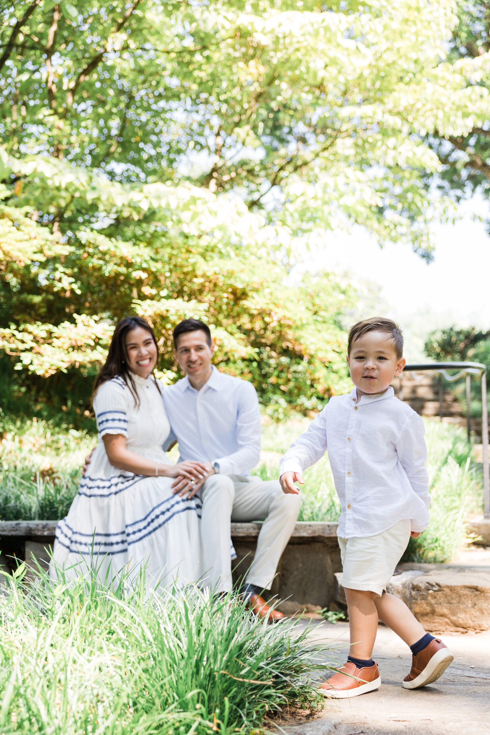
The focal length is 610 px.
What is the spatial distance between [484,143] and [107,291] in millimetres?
7895

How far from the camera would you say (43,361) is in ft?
19.1

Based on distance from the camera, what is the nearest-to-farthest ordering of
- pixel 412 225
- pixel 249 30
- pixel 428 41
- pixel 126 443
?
pixel 126 443 < pixel 249 30 < pixel 428 41 < pixel 412 225

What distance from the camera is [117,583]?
98.5 inches

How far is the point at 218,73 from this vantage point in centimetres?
684

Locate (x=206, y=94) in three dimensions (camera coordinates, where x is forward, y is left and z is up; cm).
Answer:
(776, 50, 348)

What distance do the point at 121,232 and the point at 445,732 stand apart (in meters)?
6.05

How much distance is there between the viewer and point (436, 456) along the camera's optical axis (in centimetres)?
546

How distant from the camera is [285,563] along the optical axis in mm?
3236

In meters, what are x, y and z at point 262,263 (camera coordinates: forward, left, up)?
(7.15, -0.20, 1.21)

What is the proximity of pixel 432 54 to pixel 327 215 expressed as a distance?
2.75 m

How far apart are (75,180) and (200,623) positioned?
3.68 meters

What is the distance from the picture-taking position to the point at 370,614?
2018mm

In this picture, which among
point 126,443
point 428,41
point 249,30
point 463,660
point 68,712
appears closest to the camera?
point 68,712

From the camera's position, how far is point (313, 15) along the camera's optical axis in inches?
214

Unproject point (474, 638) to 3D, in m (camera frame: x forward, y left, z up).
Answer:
(2.83, -1.06, -1.26)

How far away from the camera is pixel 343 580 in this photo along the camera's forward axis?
2027 millimetres

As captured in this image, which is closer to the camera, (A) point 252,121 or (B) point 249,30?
(B) point 249,30

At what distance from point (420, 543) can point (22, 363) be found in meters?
4.07

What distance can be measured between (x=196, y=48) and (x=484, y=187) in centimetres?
772

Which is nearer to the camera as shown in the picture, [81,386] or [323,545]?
[323,545]

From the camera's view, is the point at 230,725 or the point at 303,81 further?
the point at 303,81

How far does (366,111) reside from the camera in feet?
23.9
